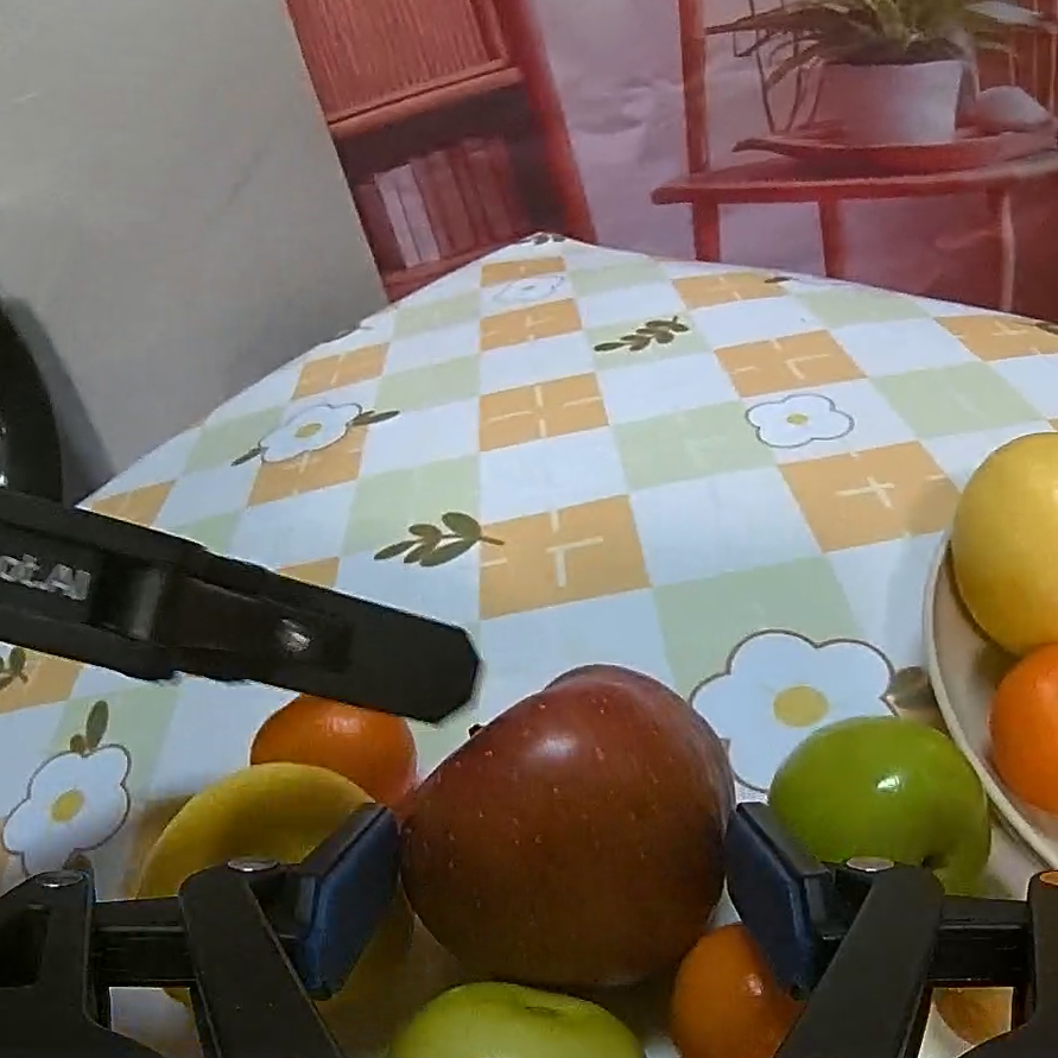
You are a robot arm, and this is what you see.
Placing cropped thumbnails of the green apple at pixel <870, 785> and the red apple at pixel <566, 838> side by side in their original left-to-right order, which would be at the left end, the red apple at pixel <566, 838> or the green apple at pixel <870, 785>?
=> The red apple
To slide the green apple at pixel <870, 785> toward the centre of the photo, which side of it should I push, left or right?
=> Right
